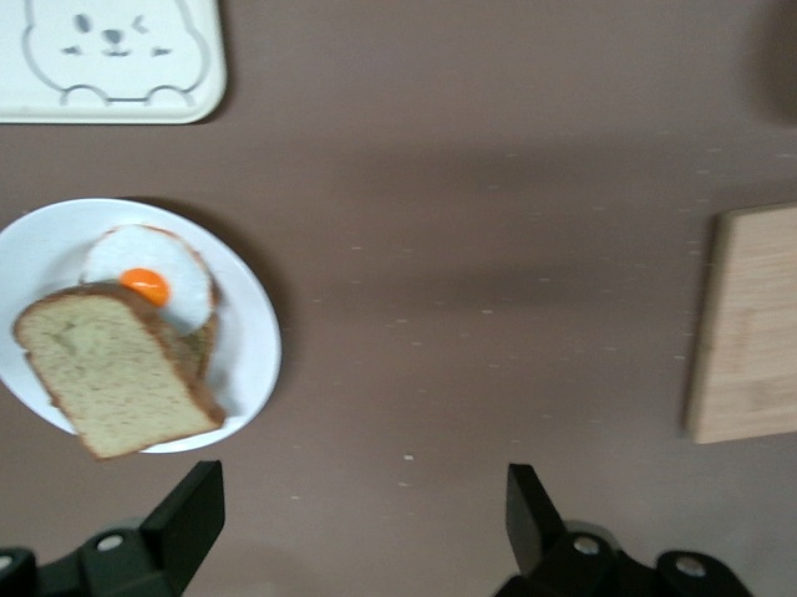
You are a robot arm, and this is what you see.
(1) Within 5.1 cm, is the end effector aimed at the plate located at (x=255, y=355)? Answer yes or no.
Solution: no
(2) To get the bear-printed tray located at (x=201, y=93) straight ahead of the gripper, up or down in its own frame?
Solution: up
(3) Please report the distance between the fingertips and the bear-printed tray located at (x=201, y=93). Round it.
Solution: 30 cm
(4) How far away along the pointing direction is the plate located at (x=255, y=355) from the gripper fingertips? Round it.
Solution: 23 cm
